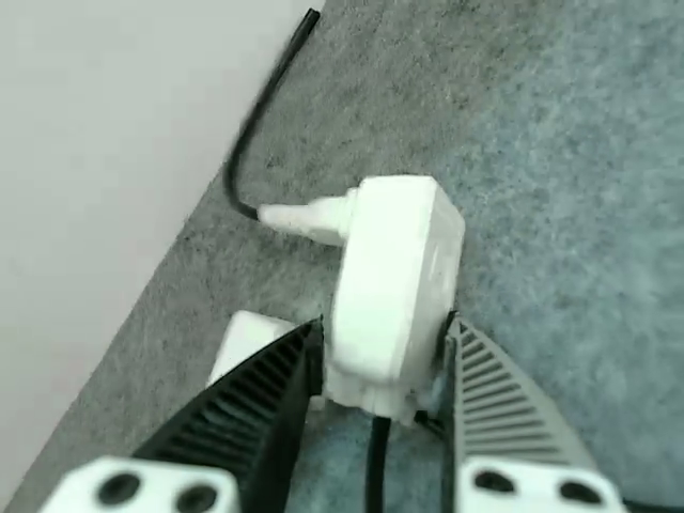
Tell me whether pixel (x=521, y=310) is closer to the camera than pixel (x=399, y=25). yes
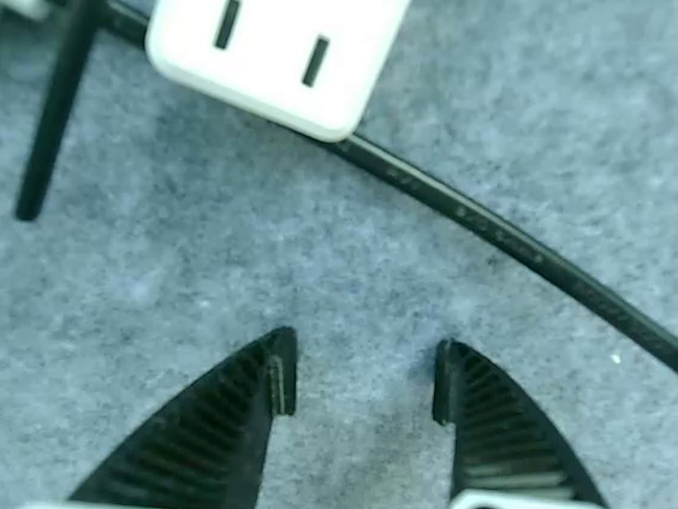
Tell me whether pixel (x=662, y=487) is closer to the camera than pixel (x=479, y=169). no
